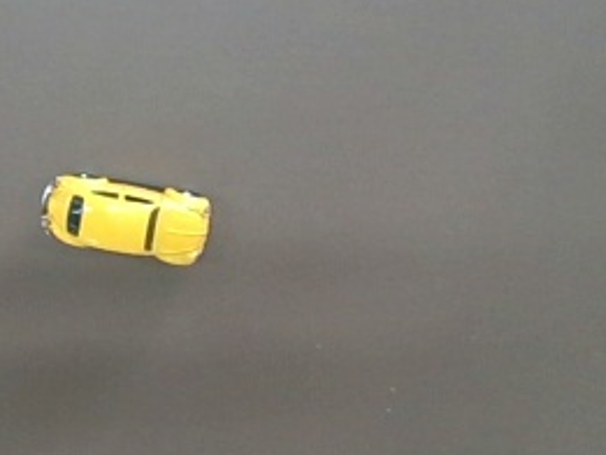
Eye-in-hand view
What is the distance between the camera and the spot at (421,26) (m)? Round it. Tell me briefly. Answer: The spot at (421,26) sits 0.60 metres from the camera.
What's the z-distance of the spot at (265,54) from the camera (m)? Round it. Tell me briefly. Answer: The camera is separated from the spot at (265,54) by 0.59 metres.
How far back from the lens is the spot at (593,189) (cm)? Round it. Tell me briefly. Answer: Measured from the camera, the spot at (593,189) is 64 centimetres away.
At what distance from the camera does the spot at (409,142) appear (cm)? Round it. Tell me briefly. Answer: From the lens, the spot at (409,142) is about 62 centimetres away.
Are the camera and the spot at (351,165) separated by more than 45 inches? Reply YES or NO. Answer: NO
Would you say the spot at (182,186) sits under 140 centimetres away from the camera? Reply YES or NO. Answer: YES
